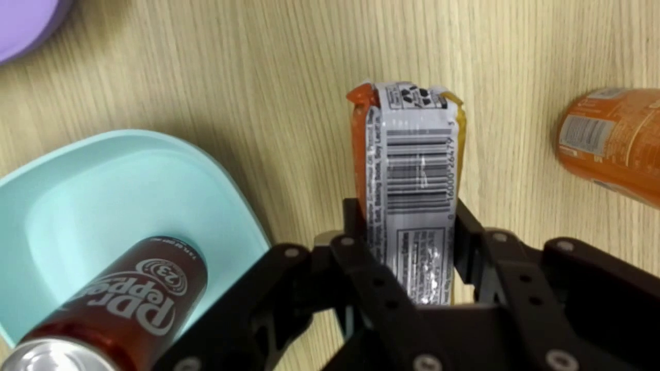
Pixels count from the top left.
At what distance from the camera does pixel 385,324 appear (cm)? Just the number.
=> 7.9
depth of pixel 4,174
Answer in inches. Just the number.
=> 9.8
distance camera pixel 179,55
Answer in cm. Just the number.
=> 22.8
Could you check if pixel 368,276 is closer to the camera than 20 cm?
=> yes
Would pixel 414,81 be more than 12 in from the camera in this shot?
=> no
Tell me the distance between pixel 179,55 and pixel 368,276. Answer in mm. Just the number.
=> 194
